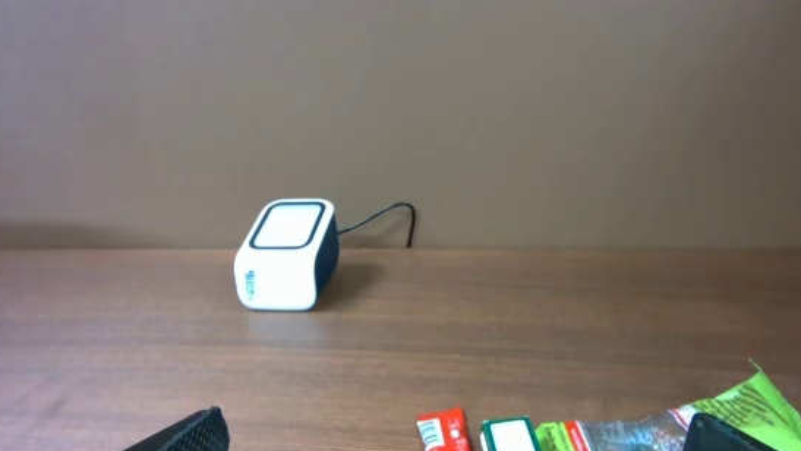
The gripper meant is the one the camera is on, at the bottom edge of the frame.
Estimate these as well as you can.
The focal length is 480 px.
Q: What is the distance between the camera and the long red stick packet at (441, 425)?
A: 340 mm.
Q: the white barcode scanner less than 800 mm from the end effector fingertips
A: Yep.
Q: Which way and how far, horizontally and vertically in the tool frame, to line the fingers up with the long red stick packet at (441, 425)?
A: Left by 11 mm; down by 177 mm.
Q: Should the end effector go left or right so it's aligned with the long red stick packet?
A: Left.
